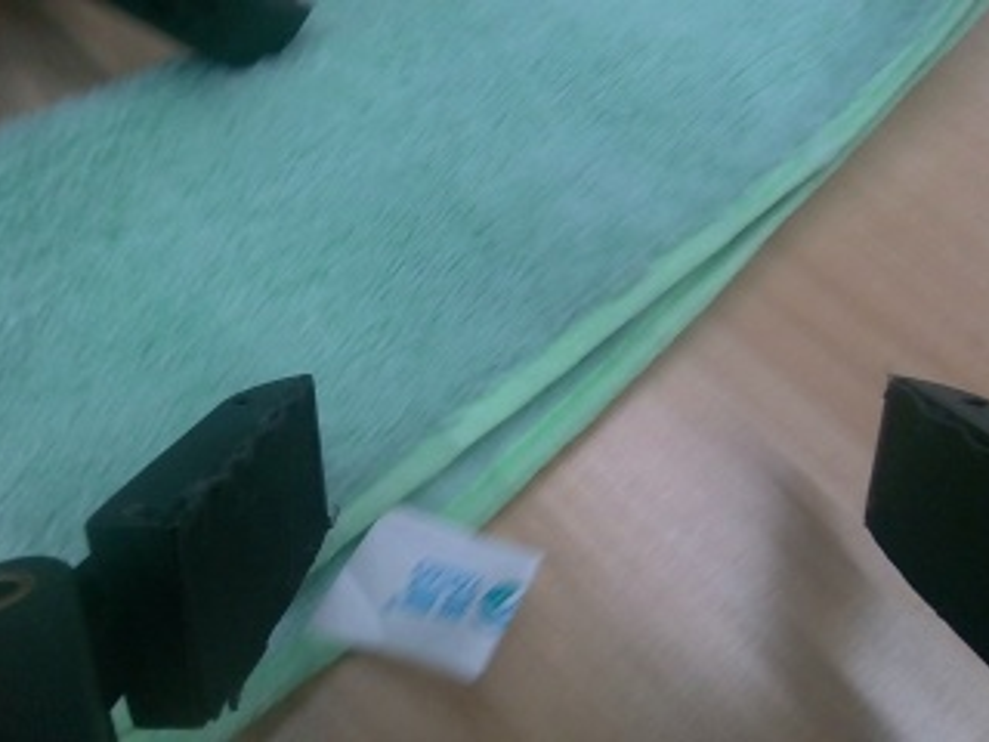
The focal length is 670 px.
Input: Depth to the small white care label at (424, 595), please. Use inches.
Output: 4.3
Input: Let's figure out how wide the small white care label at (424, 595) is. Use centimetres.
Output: 2.7
